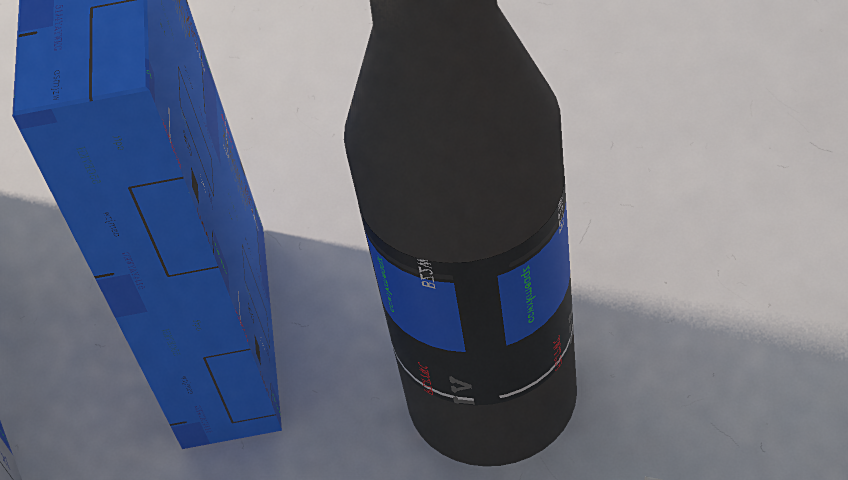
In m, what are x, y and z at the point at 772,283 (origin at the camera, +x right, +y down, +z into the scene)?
(0.126, 0.016, 0.504)

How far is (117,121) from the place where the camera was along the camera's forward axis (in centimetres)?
36.2

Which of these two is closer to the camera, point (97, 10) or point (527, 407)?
point (97, 10)

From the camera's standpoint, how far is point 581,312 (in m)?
0.51

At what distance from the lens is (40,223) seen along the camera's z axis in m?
0.56

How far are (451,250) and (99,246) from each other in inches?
4.04

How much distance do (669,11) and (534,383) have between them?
22.4cm

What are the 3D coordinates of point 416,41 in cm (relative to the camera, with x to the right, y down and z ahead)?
(-0.2, -4.8, 33.7)

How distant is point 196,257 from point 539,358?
0.11 m

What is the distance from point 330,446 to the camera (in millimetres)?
484

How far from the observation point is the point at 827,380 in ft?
1.56

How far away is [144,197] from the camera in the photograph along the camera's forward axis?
0.39 m

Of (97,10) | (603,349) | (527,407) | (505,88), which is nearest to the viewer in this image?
(505,88)

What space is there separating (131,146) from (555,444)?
18.6 centimetres

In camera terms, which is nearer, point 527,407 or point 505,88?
point 505,88

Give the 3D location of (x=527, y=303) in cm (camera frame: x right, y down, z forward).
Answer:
(3.0, 1.8, 40.5)

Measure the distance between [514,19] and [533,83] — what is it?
0.25m

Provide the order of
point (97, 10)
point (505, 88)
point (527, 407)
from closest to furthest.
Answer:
point (505, 88) < point (97, 10) < point (527, 407)

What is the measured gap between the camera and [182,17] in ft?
1.43

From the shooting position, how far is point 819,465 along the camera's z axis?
1.502 feet

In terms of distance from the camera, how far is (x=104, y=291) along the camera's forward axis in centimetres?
41.5

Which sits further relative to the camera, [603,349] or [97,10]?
[603,349]

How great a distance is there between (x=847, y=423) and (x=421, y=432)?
14.3 centimetres
